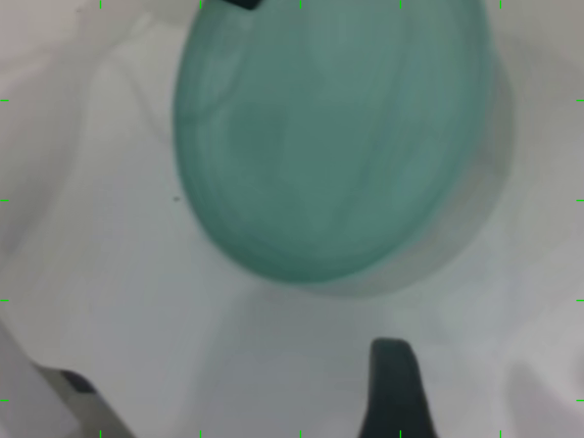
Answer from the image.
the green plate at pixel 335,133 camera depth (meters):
0.378
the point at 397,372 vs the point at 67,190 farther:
point at 67,190
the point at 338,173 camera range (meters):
0.370
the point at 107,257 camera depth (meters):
0.442
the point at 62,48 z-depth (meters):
0.518
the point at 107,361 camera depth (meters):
0.416
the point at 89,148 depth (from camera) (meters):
0.478
